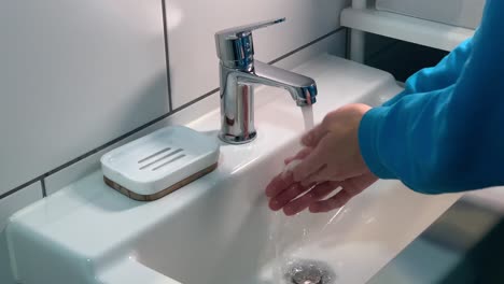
I need to know which is nearer the camera, the white shelf or the white soap dish. Return JSON. -> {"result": "white soap dish"}
Which of pixel (291, 43) and the chrome faucet is the camera farther from? Return JSON. -> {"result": "pixel (291, 43)"}
Looking at this photo, is pixel (42, 242) farther from the camera than pixel (354, 227)? Return JSON. -> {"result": false}
Depth of pixel (0, 46) from the viewer, in meters? Return JSON. -> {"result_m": 1.19}
Distance between the chrome faucet near (246, 80) and pixel (42, 242) please
In meters, please. Return JSON. -> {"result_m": 0.31}
What's the spatial distance between the white shelf near (405, 28) and the white soap dish near (159, 162), in meters? Return JSON. -> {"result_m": 0.44}
